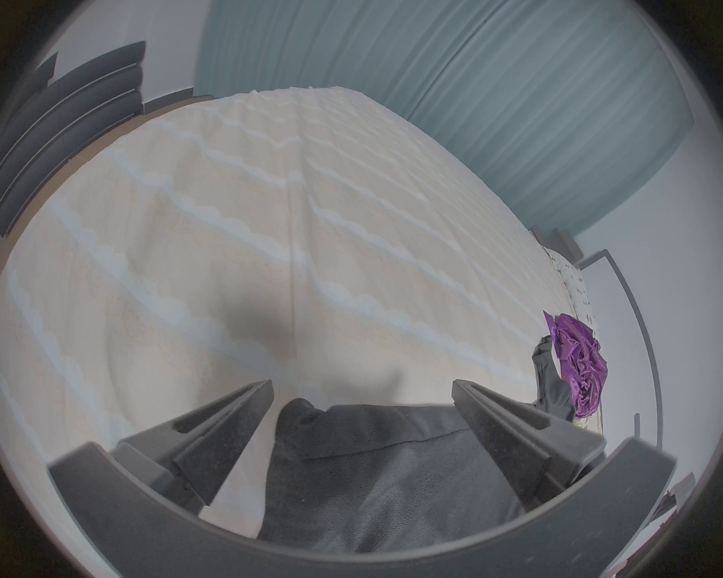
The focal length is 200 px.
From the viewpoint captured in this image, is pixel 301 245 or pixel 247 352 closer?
pixel 247 352

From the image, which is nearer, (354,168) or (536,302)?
(354,168)

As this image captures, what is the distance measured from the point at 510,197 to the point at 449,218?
1.391 m

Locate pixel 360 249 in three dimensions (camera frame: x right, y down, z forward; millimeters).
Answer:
(1, -36, 177)

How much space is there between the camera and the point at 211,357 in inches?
3.53

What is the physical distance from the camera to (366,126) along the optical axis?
393 mm

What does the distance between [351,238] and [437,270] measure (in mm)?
109

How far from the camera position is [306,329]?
0.401 feet

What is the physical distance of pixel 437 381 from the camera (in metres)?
0.150

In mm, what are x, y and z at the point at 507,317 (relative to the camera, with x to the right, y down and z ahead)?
(236, 45, 267)

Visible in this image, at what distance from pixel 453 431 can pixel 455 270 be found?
186 mm

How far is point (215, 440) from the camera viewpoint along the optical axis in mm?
42

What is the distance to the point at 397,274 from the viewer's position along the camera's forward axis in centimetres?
18.4

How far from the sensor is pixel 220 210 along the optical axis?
13.1 centimetres

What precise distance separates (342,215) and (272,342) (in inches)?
5.41

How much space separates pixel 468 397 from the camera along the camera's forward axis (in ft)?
0.244

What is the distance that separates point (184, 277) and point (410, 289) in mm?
181

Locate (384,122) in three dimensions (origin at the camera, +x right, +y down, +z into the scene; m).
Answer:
(0.076, -0.521, 0.495)

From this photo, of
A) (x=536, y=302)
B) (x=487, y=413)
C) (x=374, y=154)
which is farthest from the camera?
(x=536, y=302)

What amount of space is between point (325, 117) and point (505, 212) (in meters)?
0.903

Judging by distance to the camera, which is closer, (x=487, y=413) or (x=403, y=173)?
(x=487, y=413)

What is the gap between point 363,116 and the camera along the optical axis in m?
0.441

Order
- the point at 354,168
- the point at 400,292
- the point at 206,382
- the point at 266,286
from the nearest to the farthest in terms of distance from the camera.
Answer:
the point at 206,382 < the point at 266,286 < the point at 400,292 < the point at 354,168
